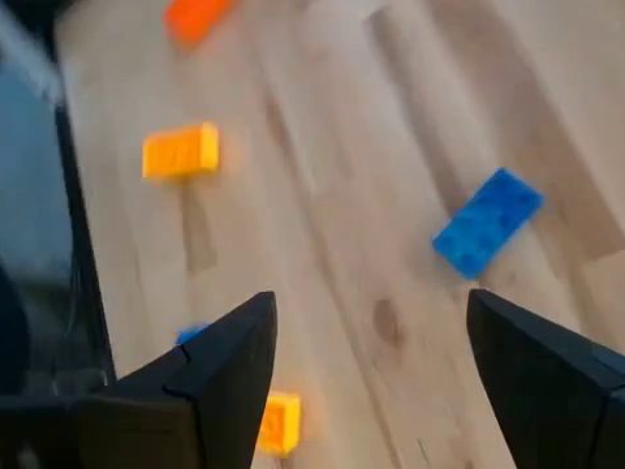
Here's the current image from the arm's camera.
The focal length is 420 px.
If a person nudged the orange-yellow block at <179, 150> into line with the gripper, toward which side of the image would they nudge it?
A. right
B. left
Answer: A. right
As the image shows it, is the orange-yellow plastic brick at <188, 20> left or right of the blue block at <505, 202>?
A. right
B. left
Answer: B. left
For the gripper to avoid the orange-yellow plastic brick at <188, 20>, is the correct image-space direction down or up?
A. down
B. up
Answer: A. down
to bring the orange-yellow plastic brick at <188, 20> to the blue block at <505, 202>, closer to camera or farther from camera?
A. closer
B. farther
Answer: A. closer
Is the blue block at <505, 202> located up or down from the orange-yellow plastic brick at <188, 20>, as seen in the picture?
A. up
B. down
Answer: B. down
To drag the orange-yellow plastic brick at <188, 20> across to the orange-yellow block at <179, 150>, does it go up or down in the image?
A. down
B. up
Answer: A. down
